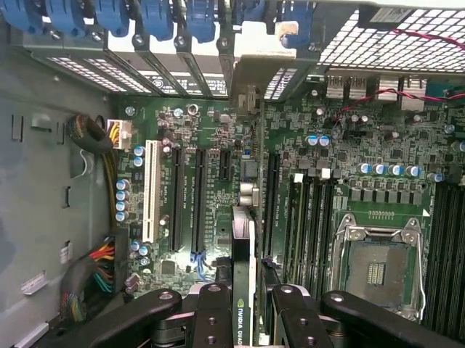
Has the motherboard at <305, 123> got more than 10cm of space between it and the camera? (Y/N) Y
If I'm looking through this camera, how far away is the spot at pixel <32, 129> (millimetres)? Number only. 158
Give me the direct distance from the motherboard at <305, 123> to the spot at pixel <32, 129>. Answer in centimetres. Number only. 19.4
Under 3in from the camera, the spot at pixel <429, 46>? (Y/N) N
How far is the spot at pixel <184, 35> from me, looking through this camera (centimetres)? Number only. 13.3
